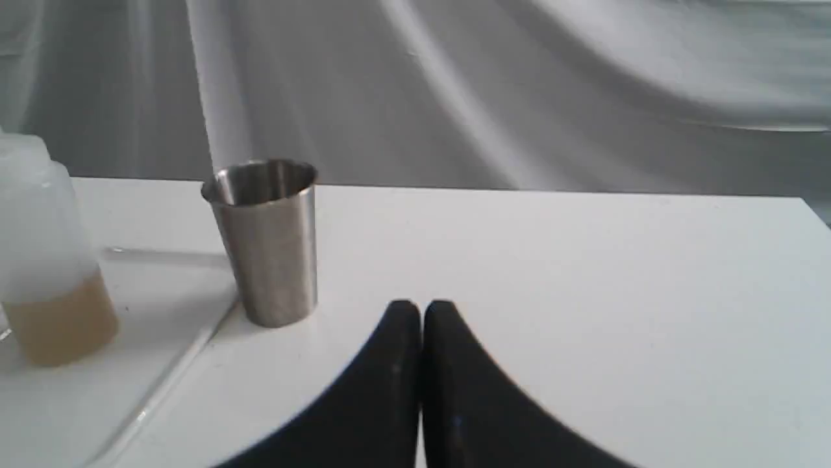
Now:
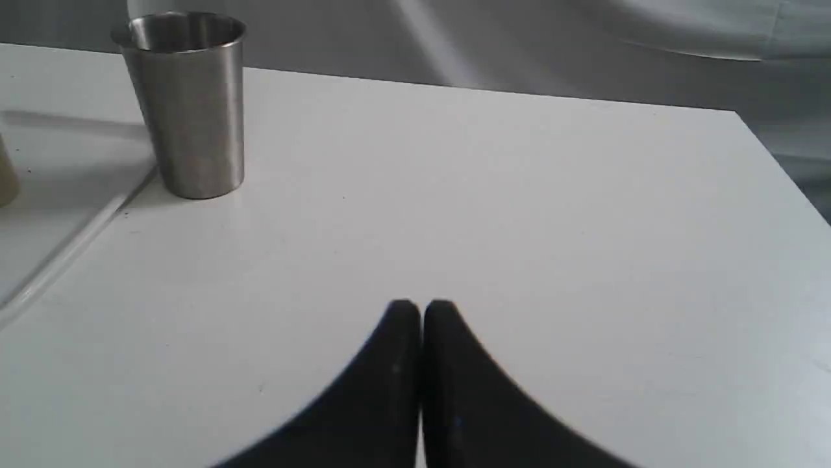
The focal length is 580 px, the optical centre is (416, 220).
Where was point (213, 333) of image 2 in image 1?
out of view
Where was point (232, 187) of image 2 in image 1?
[307, 312]
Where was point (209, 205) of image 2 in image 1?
[286, 332]
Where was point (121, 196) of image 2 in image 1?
[207, 329]
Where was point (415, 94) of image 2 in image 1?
[474, 201]
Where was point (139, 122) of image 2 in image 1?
[223, 254]
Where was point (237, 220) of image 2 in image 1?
[312, 349]
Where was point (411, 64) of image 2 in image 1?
[468, 156]
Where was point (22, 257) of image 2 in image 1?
[122, 397]
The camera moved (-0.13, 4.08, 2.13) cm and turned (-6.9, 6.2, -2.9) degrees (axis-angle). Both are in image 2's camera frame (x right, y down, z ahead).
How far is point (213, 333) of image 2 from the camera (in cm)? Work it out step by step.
Same point in image 1: out of view, so can't triangulate
Estimated depth ≈ 33.9 cm
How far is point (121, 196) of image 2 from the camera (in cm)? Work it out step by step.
Same point in image 1: (207, 329)
Lens distortion: small
Without the rotation = (207, 329) rotated by (6.9, -6.2, 2.9) degrees = (133, 249)
Parallax in y = 249 − 196 = 53 px
Pixels from centre = 249 − 220 = 29 px
Depth = (focal length × move down − pixels from centre × move ahead) ÷ parallax = (580 × 4.08 − 29 × 2.13) ÷ 53 = (2366.4 − 61.77) ÷ 53 = 2304.63 ÷ 53 = 43.5 cm
